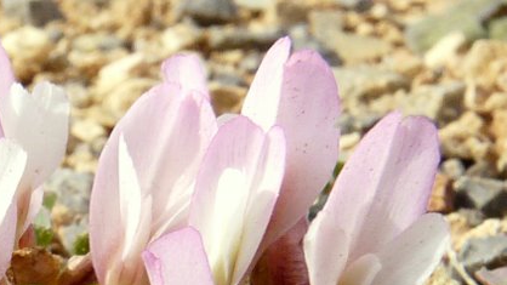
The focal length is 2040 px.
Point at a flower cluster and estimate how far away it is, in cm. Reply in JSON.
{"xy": [255, 224], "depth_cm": 9.4}
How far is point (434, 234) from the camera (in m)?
0.096
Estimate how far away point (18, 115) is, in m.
0.101
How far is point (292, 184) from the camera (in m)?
0.097
